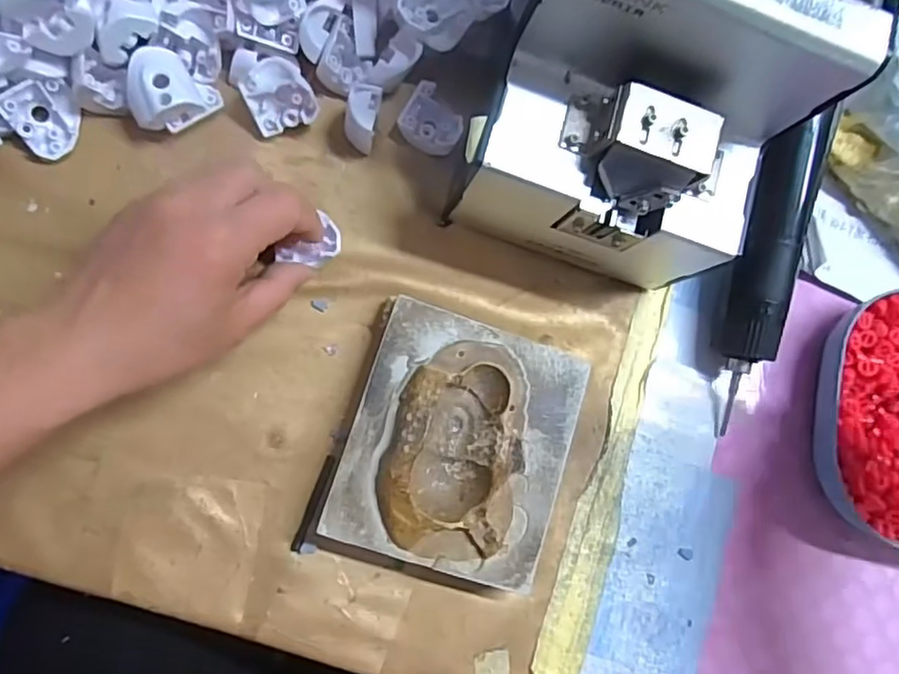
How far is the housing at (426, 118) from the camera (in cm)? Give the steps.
Endpoints: (436, 84), (403, 137)
Actual span ≈ 3.3 cm
Apparent span = √((436 - 403)² + (137 - 84)²) = 62 px
Focal length ≈ 630 px
Distance from the camera = focal length · actual span / apparent span = 630 · 3.3 / 62 = 33.5 cm
